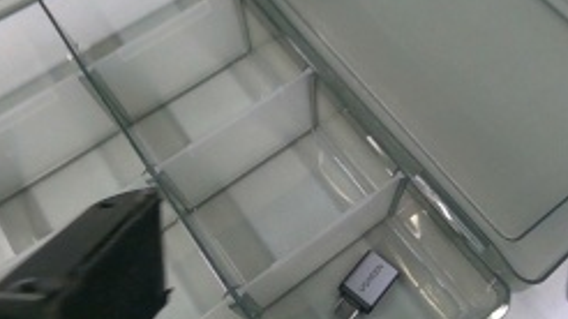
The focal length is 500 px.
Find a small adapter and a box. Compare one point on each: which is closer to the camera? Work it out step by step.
Small adapter: at (363, 285), depth ≈ 17.7 cm
Box: at (435, 121), depth ≈ 20.8 cm
Compare the depths: 17.7 < 20.8
Closer: small adapter
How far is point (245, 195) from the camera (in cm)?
19.8
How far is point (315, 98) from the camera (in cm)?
18.9
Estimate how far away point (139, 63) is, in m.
0.187
